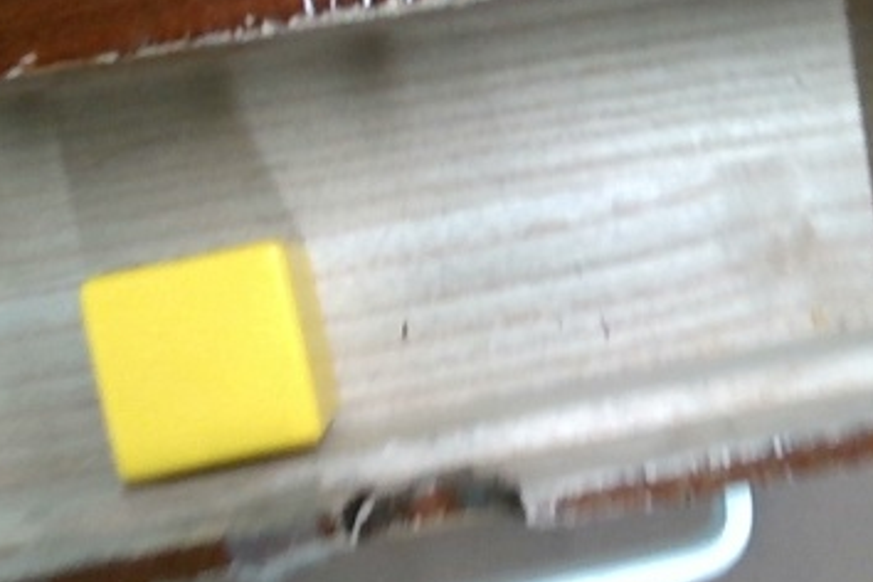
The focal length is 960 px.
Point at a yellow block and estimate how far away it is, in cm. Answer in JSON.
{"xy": [208, 344], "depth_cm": 22.0}
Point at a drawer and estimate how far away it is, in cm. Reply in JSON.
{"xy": [662, 237], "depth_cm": 27.5}
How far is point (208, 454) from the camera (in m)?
0.221
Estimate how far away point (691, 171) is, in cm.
27.4
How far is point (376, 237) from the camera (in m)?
0.270
